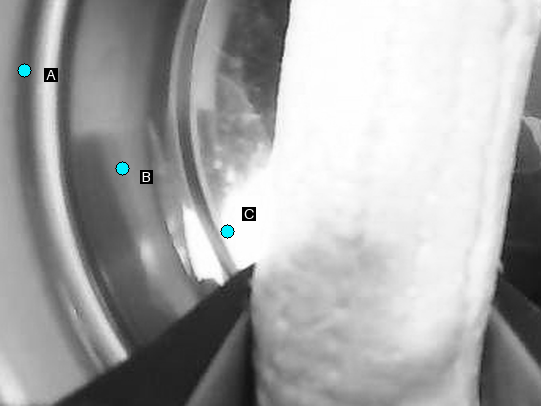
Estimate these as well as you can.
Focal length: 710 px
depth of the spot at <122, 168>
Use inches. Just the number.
6.7
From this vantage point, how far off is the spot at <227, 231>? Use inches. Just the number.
6.8
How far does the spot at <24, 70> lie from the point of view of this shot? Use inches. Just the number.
6.3
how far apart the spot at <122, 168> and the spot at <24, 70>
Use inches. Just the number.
1.1
